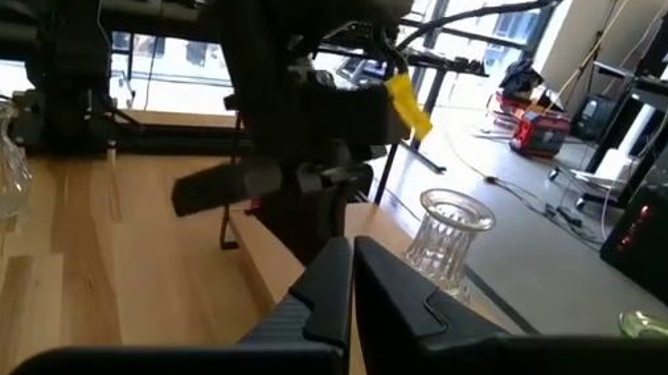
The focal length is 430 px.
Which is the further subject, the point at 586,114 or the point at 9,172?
the point at 586,114

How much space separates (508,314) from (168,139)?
179.9cm

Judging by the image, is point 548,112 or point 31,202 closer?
point 31,202

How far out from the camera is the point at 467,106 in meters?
4.68

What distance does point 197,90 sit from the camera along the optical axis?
336.7 centimetres

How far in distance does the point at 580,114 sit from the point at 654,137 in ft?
8.25

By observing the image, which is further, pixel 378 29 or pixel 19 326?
pixel 19 326

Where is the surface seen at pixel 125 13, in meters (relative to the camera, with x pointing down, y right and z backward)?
(-0.362, -0.436, -0.864)

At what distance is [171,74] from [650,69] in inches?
145.35

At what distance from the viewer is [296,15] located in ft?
0.78

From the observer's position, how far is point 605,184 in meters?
3.50

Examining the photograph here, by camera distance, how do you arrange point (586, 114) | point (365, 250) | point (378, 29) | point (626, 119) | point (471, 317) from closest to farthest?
point (471, 317)
point (365, 250)
point (378, 29)
point (626, 119)
point (586, 114)

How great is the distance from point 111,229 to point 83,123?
199mm

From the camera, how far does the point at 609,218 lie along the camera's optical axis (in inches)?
124.93

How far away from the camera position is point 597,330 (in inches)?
80.33

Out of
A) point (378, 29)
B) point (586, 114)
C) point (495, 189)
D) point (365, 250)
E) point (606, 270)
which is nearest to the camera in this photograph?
point (365, 250)

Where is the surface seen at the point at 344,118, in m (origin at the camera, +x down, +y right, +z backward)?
(-0.042, 0.006, -0.264)

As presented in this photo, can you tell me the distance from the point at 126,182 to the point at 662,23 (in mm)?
4016

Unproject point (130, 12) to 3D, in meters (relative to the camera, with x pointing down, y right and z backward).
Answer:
(-0.366, -0.426, -0.867)

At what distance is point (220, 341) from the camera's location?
363 mm

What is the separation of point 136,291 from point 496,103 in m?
5.00

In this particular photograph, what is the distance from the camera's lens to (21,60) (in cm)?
79.9

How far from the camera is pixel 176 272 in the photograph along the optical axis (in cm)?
42.4
